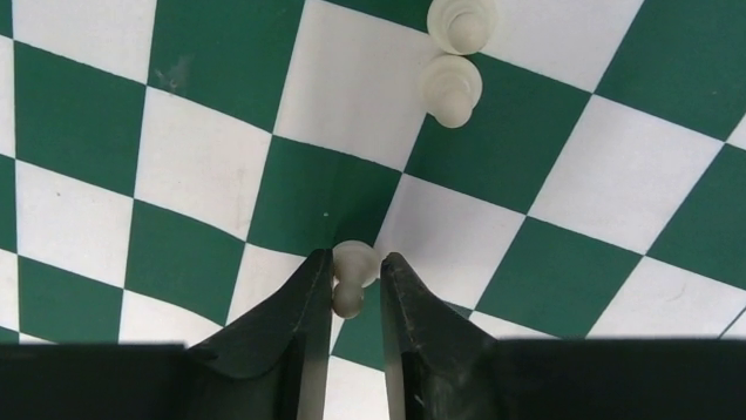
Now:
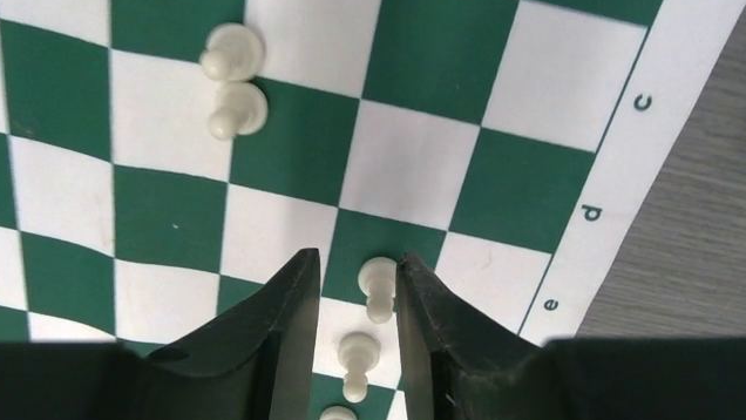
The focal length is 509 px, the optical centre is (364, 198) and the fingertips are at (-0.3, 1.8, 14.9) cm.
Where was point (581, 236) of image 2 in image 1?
out of view
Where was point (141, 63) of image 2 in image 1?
[340, 19]
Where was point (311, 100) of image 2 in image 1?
[533, 88]
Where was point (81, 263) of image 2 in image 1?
[203, 243]
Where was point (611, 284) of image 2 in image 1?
out of view
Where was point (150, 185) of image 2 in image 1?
[310, 165]
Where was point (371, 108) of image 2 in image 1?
[601, 106]
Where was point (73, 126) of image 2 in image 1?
[231, 84]
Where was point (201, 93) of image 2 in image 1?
[403, 63]
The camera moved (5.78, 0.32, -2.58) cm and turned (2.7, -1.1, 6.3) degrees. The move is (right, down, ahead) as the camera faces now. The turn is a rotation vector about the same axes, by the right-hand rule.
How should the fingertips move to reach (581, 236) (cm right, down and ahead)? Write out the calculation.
In image 1: out of view, so can't triangulate
Depth by eye: about 16.7 cm
Right of the camera = (x - centre x) * depth / focal length = (581 - 364) * 16.7 / 509 = 7.1 cm
Down from the camera = (y - centre y) * depth / focal length = (236 - 198) * 16.7 / 509 = 1.2 cm
From the fingertips = (right, down, depth) - fingertips = (7.1, 1.2, 16.7) - (-0.3, 1.8, 14.9) = (7.4, -0.6, 1.8) cm
Between the fingers? no
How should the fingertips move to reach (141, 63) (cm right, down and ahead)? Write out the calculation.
In image 1: (340, 19)
Lens distortion: small
Without the rotation = (340, 19) rotated by (-2.7, 1.1, -6.3) degrees = (332, 49)
Parallax in x = 332 - 141 = 191 px
Pixels from centre = 332 - 364 = -32 px
Depth = (focal length * move right - pixels from centre * move ahead) / parallax = (509 * 5.78 - (-32) * (-2.58)) / 191 = (2942.02 - 82.56) / 191 = 2859.46 / 191 = 15.0 cm
Right of the camera = (x - centre x) * depth / focal length = (141 - 364) * 15.0 / 509 = -6.6 cm
Down from the camera = (y - centre y) * depth / focal length = (63 - 198) * 15.0 / 509 = -4.0 cm
From the fingertips = (right, down, depth) - fingertips = (-6.6, -4.0, 15.0) - (-0.3, 1.8, 14.9) = (-6.3, -5.8, 0.1) cm
Between the fingers? no
